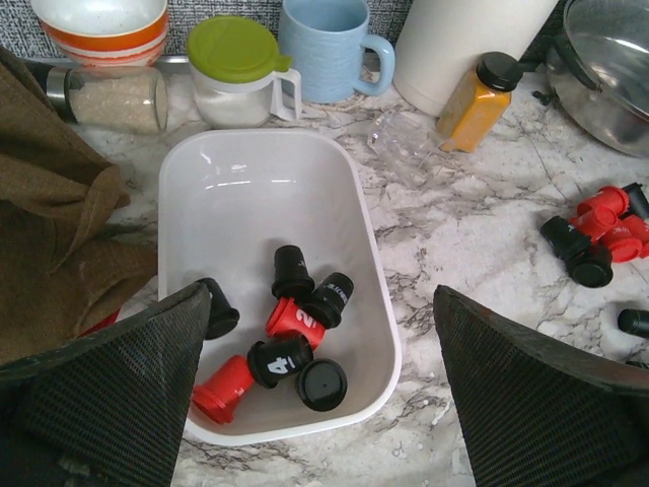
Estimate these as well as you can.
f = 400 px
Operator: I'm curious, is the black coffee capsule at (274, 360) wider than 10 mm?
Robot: Yes
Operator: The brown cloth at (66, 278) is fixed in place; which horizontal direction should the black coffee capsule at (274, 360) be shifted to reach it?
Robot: left
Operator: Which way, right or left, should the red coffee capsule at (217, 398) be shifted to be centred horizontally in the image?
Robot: right
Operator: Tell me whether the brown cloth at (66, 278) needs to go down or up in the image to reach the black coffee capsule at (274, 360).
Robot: down
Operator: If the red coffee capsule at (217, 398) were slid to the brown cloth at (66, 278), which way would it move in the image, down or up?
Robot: up
